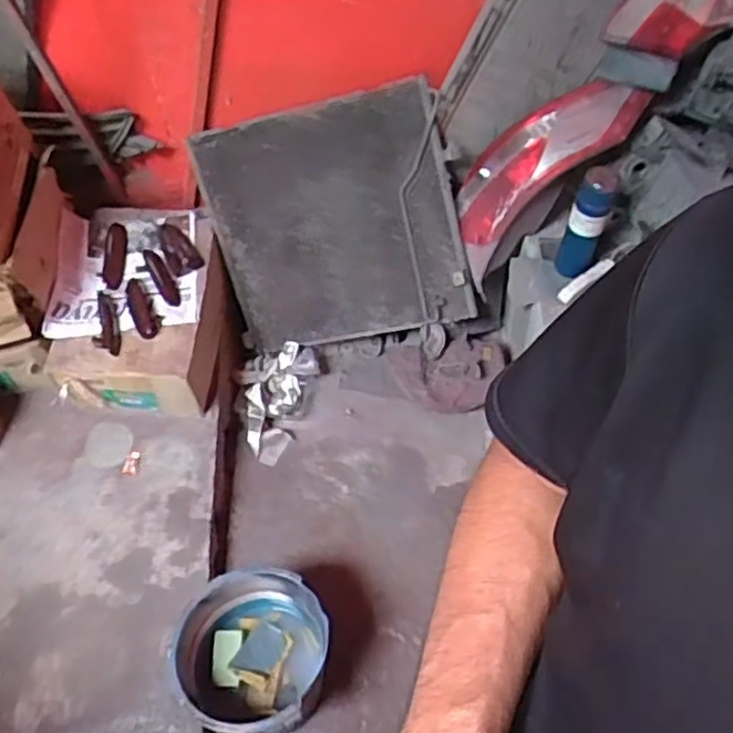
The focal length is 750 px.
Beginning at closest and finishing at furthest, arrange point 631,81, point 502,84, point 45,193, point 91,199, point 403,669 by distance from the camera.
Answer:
point 631,81, point 502,84, point 403,669, point 45,193, point 91,199

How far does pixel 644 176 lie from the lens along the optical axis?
3.931 feet

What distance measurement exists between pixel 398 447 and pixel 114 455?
1.941 feet

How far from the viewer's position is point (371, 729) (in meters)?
1.28

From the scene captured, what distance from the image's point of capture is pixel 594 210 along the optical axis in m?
1.14

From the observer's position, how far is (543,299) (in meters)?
1.28

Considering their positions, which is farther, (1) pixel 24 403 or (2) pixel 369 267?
(1) pixel 24 403

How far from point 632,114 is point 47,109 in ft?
3.69

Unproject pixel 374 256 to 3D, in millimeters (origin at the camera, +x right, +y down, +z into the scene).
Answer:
(16, -213, 1448)

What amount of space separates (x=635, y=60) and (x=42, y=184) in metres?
1.11

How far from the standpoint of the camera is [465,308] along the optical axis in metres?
1.47

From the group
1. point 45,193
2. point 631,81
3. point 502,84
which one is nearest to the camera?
point 631,81

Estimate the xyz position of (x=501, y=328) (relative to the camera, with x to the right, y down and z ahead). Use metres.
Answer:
(0.281, -0.080, 1.568)

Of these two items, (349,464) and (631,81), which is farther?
(349,464)

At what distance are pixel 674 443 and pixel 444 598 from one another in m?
0.20

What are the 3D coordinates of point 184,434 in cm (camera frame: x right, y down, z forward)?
(-38.3, 14.3, 157.7)

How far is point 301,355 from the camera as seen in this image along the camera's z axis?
5.396ft

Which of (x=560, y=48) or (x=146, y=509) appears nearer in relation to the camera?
(x=560, y=48)

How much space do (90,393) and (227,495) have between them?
1.150 ft

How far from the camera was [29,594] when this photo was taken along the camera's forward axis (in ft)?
4.77

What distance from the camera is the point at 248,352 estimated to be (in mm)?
1669

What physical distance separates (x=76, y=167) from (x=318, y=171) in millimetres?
589

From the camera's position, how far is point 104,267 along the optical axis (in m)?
1.58
